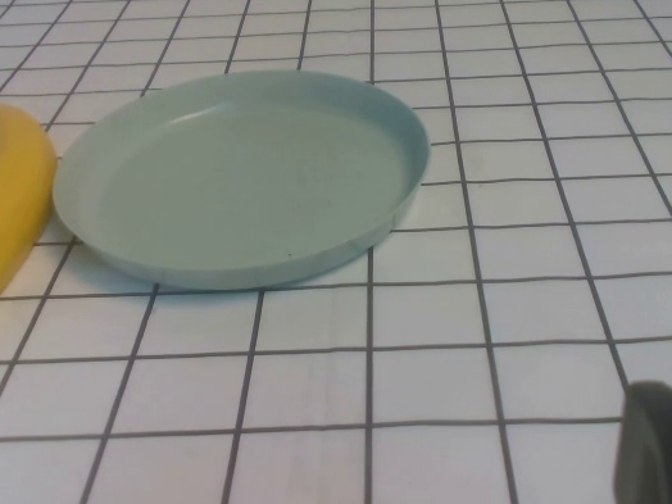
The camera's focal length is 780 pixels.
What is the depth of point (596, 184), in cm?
41.8
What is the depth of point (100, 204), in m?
0.417
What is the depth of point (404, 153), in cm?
44.0
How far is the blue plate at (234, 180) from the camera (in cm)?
40.0
